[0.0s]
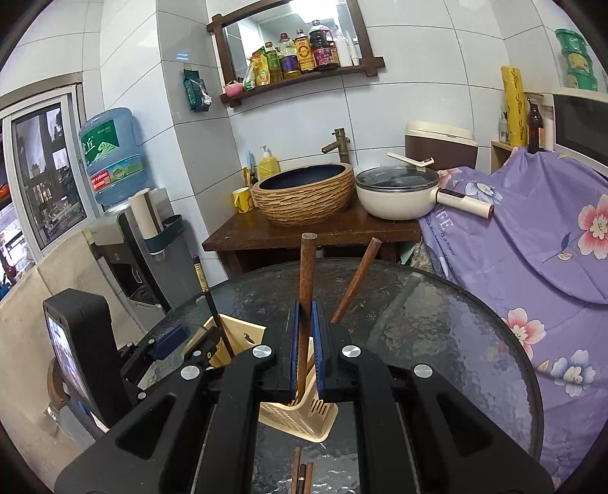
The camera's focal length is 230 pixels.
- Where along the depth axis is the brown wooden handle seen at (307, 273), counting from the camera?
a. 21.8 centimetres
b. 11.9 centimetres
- b
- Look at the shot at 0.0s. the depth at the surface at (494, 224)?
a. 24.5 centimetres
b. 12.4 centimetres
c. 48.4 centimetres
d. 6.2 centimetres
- c
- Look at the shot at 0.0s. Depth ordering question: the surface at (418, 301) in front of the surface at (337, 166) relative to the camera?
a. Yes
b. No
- a
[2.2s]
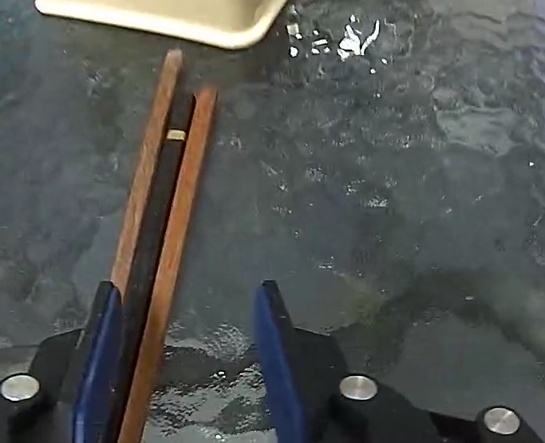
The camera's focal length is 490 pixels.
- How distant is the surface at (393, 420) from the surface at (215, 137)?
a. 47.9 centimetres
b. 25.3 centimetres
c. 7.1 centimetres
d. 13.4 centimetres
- d
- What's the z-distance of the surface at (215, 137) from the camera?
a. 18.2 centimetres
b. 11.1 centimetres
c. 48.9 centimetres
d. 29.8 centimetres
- a
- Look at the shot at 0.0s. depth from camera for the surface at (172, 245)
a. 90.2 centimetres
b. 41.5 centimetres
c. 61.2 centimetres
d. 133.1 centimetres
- a
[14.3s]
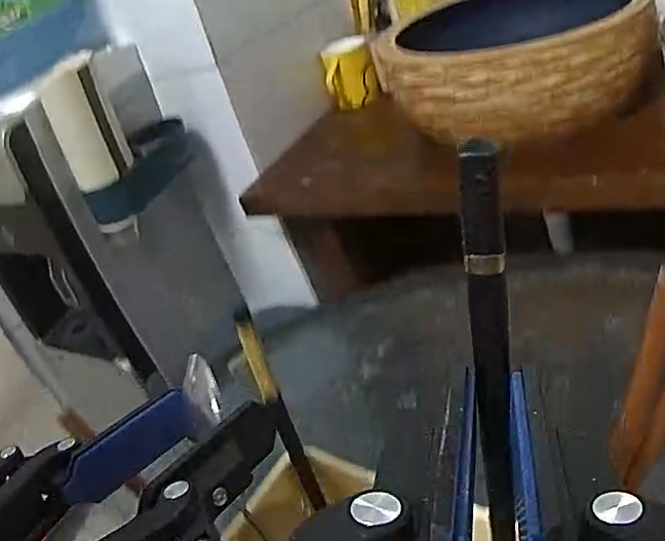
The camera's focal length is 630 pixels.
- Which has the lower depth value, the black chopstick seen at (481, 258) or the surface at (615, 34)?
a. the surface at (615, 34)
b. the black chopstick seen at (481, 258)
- b
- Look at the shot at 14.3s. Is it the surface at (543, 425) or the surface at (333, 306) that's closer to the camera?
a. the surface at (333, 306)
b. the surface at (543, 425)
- b
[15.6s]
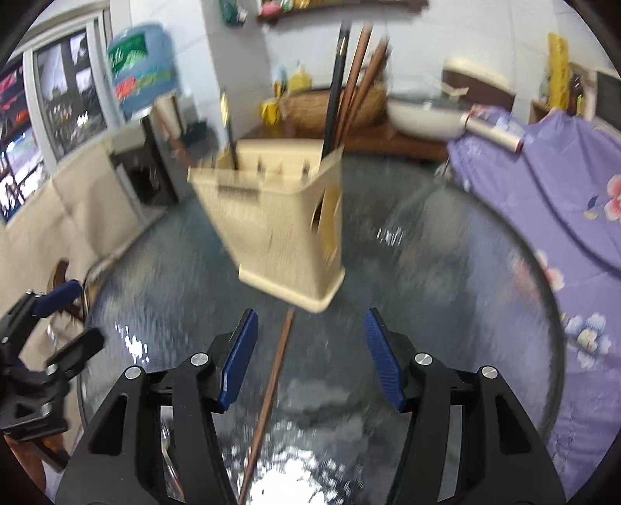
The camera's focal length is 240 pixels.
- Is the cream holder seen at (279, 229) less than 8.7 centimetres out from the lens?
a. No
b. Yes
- a
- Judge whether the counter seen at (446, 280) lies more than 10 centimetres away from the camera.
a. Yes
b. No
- a
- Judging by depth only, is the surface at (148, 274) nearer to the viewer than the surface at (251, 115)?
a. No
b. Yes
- b
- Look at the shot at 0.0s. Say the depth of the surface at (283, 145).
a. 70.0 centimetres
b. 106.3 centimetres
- b
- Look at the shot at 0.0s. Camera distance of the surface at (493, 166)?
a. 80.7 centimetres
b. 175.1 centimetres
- a
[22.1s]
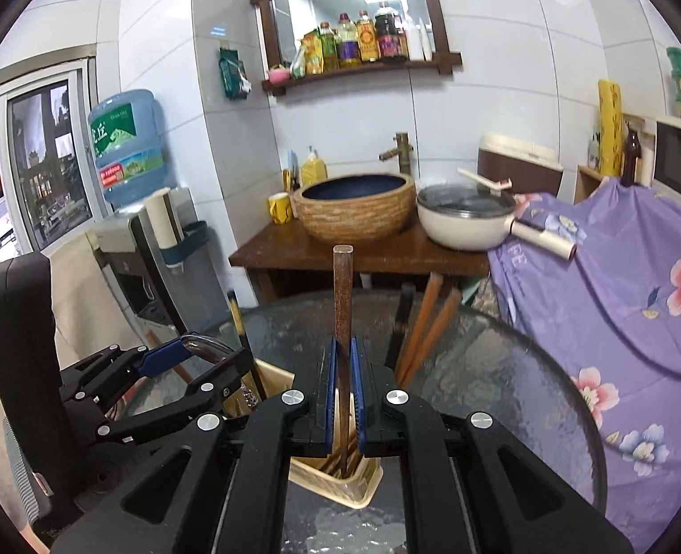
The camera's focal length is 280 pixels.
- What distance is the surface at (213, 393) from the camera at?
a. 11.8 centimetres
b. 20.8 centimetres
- a
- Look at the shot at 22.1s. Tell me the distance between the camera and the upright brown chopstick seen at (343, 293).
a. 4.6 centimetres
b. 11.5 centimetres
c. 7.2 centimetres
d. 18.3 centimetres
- b
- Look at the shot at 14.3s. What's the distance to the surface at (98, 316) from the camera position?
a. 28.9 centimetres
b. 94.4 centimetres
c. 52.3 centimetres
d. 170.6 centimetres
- b
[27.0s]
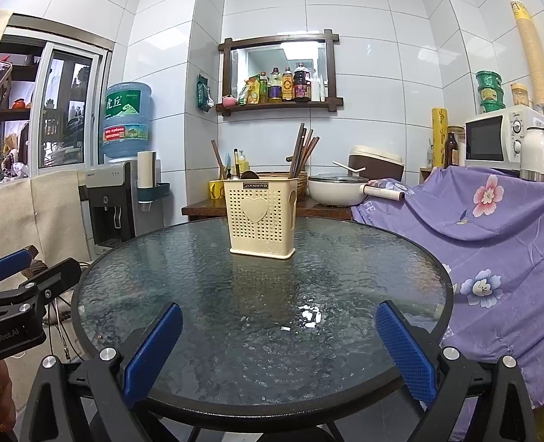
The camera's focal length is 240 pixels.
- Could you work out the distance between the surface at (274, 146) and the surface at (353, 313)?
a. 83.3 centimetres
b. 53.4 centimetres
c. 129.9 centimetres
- c
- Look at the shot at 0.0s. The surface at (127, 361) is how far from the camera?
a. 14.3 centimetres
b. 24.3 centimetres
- a
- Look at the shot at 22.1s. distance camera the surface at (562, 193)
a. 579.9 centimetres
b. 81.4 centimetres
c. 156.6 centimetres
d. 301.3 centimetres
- b
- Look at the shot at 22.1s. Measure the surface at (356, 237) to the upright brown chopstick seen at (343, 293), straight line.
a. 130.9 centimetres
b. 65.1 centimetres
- b
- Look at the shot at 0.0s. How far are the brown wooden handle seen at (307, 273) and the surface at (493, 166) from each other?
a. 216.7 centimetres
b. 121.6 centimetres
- b
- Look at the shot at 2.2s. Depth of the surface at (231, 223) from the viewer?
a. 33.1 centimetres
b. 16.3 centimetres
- b
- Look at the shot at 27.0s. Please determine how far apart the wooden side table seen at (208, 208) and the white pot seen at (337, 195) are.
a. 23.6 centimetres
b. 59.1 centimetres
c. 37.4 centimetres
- b
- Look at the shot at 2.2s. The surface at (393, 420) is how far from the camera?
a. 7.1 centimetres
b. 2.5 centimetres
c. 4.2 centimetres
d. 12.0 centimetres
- a
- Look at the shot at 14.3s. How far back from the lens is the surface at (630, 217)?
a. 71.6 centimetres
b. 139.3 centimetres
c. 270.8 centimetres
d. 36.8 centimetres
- a
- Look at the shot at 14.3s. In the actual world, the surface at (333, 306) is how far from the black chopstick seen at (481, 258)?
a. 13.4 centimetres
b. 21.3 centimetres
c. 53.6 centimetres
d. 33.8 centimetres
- c
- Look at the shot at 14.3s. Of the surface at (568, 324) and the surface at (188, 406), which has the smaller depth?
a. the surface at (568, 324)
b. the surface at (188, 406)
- b
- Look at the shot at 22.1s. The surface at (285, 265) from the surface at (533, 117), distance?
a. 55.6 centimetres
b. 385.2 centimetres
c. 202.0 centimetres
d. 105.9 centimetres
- d
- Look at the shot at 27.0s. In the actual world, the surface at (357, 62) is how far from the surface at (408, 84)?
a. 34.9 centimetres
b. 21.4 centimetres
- a
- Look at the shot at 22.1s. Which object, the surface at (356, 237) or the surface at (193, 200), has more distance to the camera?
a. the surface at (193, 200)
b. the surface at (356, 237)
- a
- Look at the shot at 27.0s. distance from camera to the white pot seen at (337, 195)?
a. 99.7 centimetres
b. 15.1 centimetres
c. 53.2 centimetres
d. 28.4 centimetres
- a
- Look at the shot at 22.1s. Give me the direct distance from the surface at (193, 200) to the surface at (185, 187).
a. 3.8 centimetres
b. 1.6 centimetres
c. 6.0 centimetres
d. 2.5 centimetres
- c
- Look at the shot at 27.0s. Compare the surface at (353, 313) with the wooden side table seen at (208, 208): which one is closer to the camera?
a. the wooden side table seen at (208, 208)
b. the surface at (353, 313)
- b
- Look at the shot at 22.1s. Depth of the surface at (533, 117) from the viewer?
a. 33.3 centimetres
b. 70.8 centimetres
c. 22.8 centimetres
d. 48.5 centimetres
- b
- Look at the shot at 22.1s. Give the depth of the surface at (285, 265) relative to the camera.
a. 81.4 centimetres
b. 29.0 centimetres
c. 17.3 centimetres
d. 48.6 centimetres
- a
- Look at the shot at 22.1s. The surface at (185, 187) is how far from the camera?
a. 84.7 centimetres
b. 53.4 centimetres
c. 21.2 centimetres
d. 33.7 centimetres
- a
